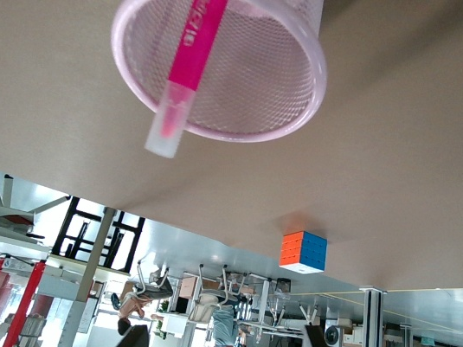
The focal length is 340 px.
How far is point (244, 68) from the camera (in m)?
0.194
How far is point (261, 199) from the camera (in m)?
0.495
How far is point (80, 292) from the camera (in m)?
0.636
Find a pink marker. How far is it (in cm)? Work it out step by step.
Location: (204, 19)
Endpoints: (171, 70), (200, 80)
Span in pixels = √((200 - 171)² + (80 - 70)²) = 31 px
Real span ≈ 1.3 cm
Depth = focal length × real span / span in pixels = 340 × 1.3 / 31 = 14.3 cm
